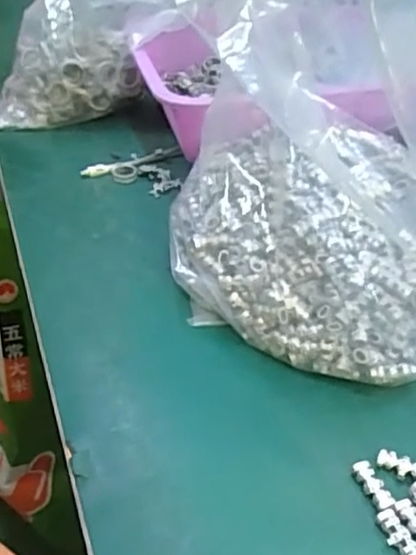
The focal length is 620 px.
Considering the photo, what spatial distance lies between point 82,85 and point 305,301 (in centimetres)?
35.8

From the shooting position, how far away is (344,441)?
1.199 ft

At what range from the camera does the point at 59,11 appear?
63.6cm

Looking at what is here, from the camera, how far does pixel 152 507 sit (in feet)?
1.076

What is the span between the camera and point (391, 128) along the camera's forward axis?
1.912 feet

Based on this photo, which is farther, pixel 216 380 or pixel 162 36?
pixel 162 36

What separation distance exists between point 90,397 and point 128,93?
37.4 cm

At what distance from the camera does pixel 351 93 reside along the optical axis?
1.833ft

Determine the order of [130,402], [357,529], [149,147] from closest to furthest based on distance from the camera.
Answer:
[357,529], [130,402], [149,147]

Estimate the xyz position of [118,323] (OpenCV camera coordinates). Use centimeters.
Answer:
(-6.2, 3.3, 43.1)

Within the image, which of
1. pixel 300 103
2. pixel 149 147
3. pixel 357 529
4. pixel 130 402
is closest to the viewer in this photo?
pixel 357 529

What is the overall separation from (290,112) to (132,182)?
156 mm

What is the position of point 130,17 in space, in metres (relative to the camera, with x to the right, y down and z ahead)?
(-0.073, -0.246, 0.619)

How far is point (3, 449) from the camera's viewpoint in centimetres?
90.1

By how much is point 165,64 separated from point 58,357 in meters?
0.380

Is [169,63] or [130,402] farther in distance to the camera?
[169,63]

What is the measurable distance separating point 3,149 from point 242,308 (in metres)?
0.329

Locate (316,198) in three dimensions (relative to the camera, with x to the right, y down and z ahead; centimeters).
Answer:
(7.7, -5.4, 44.1)

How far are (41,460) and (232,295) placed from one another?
592 mm

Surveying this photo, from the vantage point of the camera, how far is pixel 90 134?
0.656 m

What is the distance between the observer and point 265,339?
16.09 inches

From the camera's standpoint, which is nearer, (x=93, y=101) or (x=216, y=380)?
(x=216, y=380)

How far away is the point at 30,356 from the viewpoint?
791 millimetres
